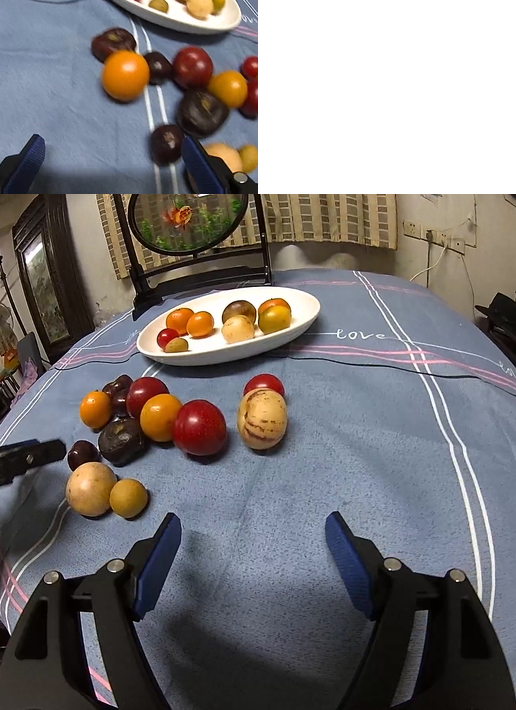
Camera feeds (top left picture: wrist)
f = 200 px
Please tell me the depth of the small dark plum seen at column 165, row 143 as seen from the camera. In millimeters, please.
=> Roughly 127 millimeters.
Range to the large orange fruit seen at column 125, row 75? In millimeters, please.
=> Roughly 146 millimeters.
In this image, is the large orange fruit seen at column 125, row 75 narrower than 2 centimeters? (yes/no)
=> No.
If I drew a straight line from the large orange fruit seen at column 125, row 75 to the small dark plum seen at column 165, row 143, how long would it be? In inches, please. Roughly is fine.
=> Roughly 2 inches.
